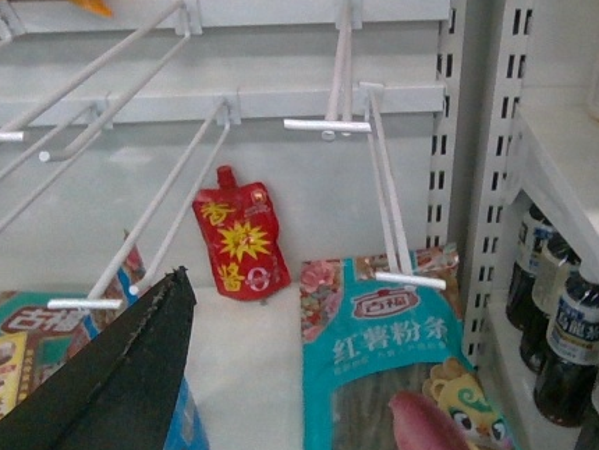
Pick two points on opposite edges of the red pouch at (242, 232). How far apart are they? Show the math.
Actual size ≈ 8.9 cm
Endpoints: (206, 243), (277, 222)
Size in pixels = sqrt((277 - 206)^2 + (243 - 222)^2) = 74 px
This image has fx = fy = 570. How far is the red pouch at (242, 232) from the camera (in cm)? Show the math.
Distance = focal length * actual size / size in pixels = 570 * 8.9 / 74 = 68.6 cm
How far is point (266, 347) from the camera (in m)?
0.634
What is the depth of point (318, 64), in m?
0.579
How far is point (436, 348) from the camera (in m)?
0.564
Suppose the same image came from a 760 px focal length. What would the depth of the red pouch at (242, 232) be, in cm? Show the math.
Distance = focal length * actual size / size in pixels = 760 * 8.9 / 74 = 91.4 cm
